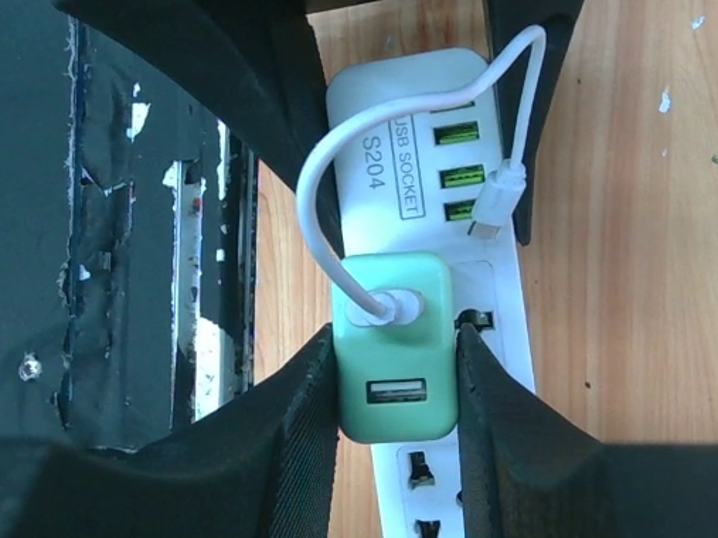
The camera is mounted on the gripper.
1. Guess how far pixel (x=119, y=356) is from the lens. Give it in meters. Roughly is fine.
roughly 0.24 meters
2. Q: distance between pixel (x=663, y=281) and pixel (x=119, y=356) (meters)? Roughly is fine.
roughly 0.20 meters
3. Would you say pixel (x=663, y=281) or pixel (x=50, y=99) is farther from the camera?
pixel (x=50, y=99)
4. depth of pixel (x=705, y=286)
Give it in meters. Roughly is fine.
roughly 0.18 meters
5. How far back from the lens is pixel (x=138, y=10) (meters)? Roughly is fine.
roughly 0.11 meters
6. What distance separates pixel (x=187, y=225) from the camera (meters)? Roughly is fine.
roughly 0.23 meters
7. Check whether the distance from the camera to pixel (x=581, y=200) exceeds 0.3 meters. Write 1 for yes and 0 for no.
0
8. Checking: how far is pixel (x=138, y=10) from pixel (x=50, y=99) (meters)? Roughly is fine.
roughly 0.16 meters
